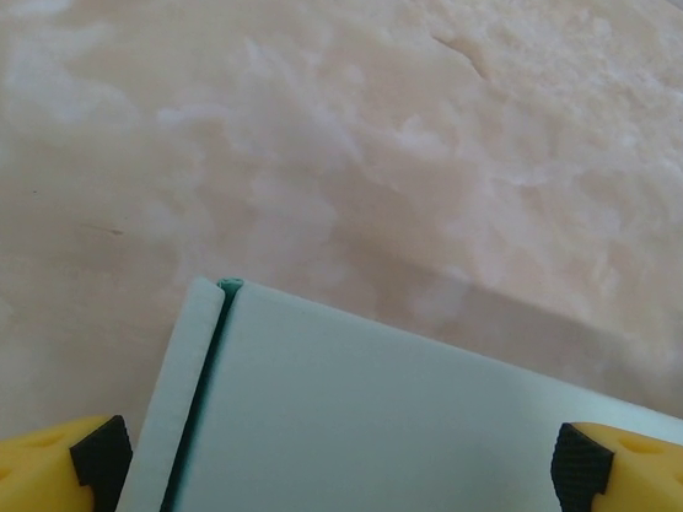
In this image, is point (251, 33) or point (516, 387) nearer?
point (516, 387)

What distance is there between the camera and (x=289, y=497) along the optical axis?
0.268 ft

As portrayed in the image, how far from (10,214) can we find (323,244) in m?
0.08

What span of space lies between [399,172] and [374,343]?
84mm

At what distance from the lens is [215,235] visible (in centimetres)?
13.4

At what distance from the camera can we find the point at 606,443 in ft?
0.26

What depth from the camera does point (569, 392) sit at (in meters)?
0.12

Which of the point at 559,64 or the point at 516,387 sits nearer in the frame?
the point at 516,387

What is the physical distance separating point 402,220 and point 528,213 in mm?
58

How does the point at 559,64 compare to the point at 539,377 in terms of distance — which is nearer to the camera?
the point at 539,377

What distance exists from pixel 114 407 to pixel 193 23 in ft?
0.38

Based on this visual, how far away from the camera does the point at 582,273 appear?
0.622 feet

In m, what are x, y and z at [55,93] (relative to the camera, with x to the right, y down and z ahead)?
(-0.076, -0.043, 0.127)

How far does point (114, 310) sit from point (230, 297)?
0.04m

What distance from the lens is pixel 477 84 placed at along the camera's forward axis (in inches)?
7.72

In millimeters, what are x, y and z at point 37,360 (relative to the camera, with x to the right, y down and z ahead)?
(-69, 24, 108)

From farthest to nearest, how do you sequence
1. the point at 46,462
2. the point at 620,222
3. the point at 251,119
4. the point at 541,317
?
the point at 620,222 > the point at 541,317 > the point at 251,119 > the point at 46,462

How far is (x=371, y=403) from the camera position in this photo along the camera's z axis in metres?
0.09

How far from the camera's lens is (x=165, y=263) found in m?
0.13

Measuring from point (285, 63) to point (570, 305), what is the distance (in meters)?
0.14

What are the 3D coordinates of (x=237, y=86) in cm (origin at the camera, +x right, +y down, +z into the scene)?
(-3.2, -5.3, 15.0)

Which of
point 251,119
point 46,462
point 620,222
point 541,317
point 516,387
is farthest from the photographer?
point 620,222

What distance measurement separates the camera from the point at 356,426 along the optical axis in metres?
0.09
